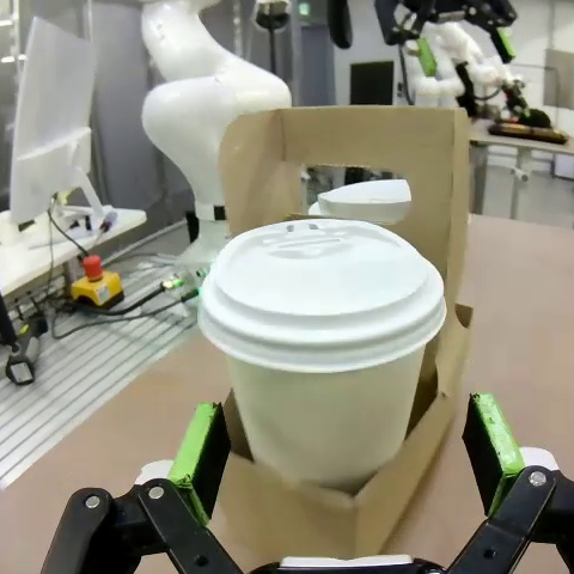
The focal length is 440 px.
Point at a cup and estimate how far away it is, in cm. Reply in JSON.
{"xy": [322, 310], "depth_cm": 12.9}
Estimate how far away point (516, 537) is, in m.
0.074
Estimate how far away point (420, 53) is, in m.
0.377
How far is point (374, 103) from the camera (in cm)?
280.5
